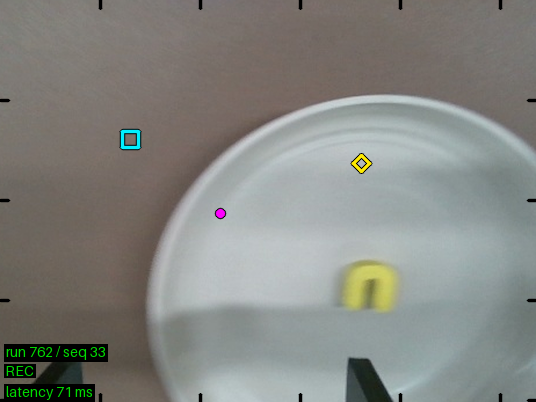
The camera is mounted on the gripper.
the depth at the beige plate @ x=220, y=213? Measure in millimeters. 208
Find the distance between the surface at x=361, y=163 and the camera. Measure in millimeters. 209
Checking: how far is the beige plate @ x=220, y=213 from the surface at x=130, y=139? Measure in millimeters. 56
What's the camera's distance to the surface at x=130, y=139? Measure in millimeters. 211
